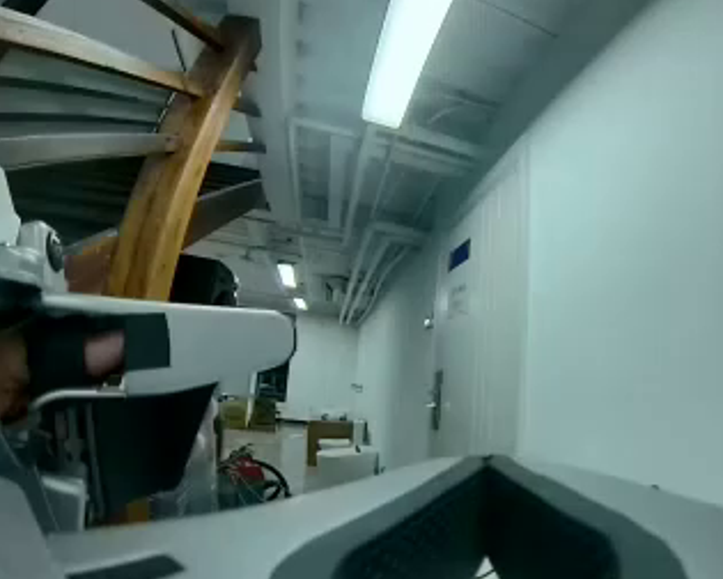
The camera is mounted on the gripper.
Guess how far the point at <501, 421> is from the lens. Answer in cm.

approximately 110 centimetres

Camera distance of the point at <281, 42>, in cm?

approximately 132 centimetres

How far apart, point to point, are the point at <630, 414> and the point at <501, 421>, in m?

approximately 0.57 metres

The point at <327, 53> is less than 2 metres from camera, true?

yes

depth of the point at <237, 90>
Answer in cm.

approximately 129 centimetres

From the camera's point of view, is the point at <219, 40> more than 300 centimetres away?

no

